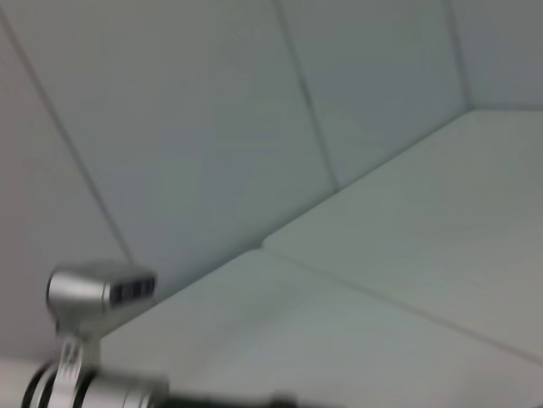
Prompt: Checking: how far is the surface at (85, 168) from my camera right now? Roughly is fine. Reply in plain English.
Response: 0.76 metres.

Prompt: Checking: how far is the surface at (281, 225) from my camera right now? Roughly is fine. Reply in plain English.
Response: 0.95 metres.

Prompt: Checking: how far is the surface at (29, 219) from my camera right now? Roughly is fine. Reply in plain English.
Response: 0.74 metres.

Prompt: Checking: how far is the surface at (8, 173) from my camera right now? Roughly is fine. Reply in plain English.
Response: 0.71 metres.

